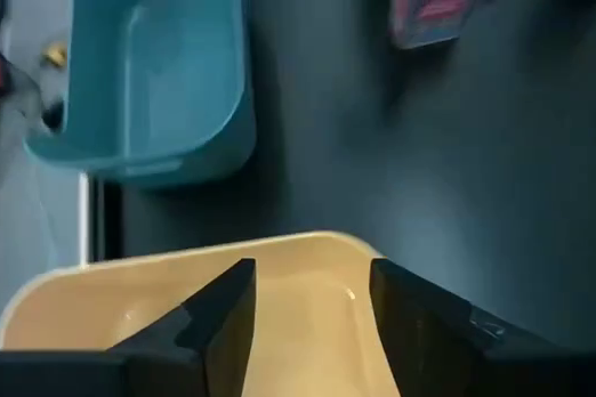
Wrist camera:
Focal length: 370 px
Horizontally, the yellow bin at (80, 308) is offset from the gripper to the left.
Along where the gripper points, the separation between its tips and the yellow bin is 6.2 in.
